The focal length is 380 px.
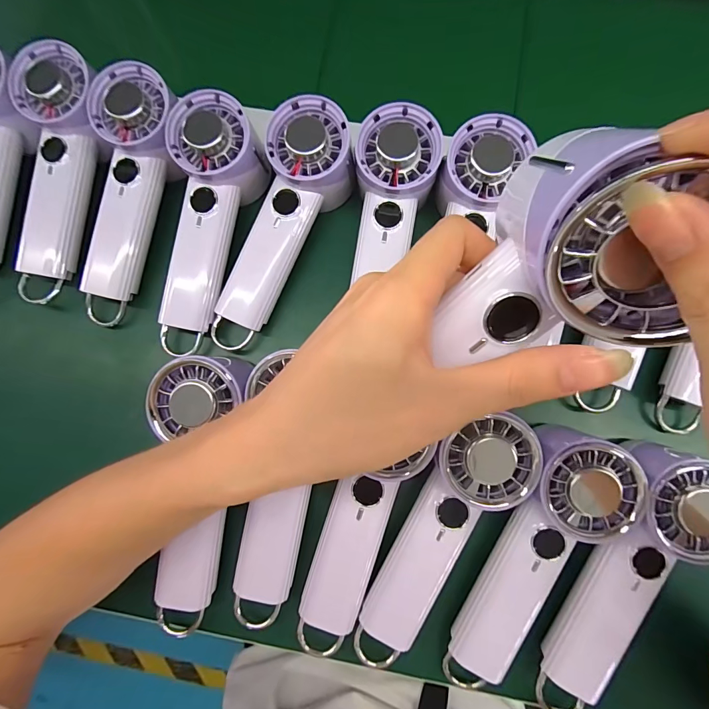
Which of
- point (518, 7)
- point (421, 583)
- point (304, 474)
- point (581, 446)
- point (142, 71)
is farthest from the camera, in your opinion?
point (518, 7)

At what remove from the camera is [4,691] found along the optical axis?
0.691 ft

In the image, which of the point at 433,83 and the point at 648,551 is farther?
the point at 433,83

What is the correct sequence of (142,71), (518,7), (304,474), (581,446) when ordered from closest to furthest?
(304,474) → (581,446) → (142,71) → (518,7)

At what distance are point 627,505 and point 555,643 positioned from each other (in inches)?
4.36

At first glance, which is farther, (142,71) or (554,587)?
(142,71)

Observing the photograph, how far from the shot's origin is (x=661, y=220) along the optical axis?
0.314 feet

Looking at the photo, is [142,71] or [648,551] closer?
[648,551]

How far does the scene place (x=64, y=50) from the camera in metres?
0.29

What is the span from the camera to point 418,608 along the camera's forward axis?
25.6cm

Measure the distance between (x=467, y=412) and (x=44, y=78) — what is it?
396 millimetres

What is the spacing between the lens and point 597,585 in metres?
0.25

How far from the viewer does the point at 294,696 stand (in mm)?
336

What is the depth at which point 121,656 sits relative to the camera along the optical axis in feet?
3.12

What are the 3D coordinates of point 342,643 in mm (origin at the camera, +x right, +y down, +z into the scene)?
(-8, 200, 263)

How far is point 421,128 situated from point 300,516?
29.2cm

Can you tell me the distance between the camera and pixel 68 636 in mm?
938

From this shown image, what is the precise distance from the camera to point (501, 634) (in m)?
0.25

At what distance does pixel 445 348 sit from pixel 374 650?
0.23 m

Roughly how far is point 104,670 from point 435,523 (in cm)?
125.4

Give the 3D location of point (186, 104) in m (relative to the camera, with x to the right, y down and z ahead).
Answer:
(-0.124, -0.184, 0.281)

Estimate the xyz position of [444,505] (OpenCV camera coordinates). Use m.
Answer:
(0.060, 0.100, 0.252)

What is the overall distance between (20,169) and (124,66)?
0.13 meters
